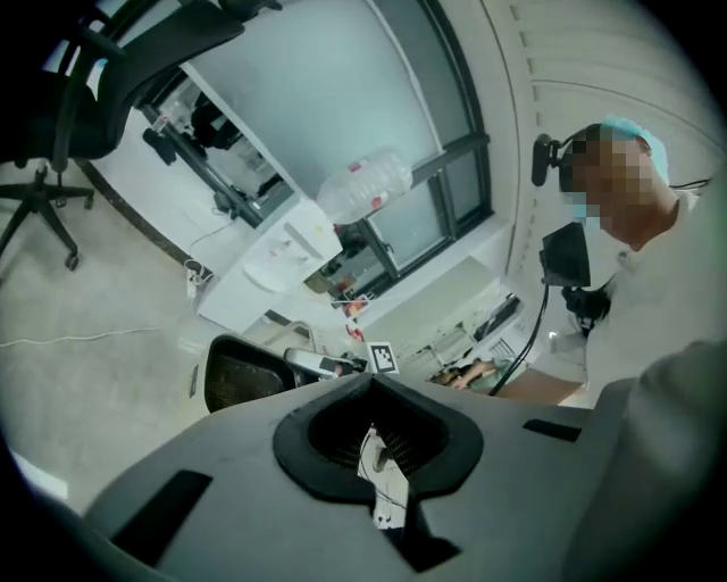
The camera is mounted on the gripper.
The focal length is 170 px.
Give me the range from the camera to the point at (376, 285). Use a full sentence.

Seen from the camera, the point at (376, 285) lies at a depth of 2.01 meters.

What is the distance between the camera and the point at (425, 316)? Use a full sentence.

Relative to the camera, the point at (425, 316) sits at a depth of 1.56 meters.

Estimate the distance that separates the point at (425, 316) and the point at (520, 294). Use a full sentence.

The point at (425, 316) and the point at (520, 294) are 2.02 meters apart.

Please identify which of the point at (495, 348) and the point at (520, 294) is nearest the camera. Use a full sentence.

Of the point at (495, 348) and the point at (520, 294), nearest the camera position is the point at (520, 294).

